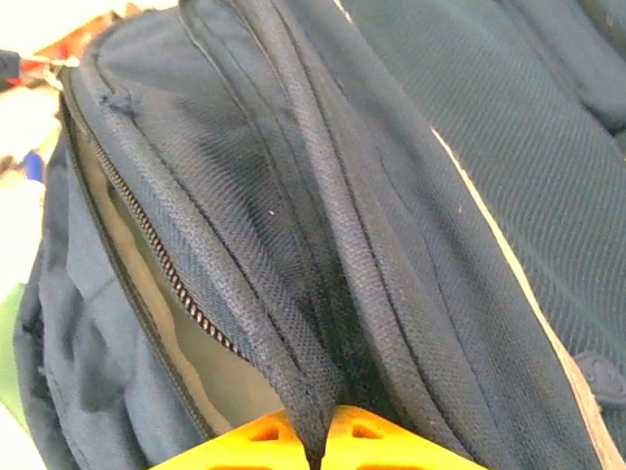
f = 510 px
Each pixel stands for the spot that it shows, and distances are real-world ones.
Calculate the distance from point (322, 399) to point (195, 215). 38 mm.
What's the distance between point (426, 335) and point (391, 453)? 24 mm.
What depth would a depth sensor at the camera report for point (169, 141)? 106 mm.
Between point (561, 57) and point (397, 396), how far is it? 223 mm.
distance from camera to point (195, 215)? 91 mm.
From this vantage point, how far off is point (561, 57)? 247 mm.
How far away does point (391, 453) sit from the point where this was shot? 73 mm.
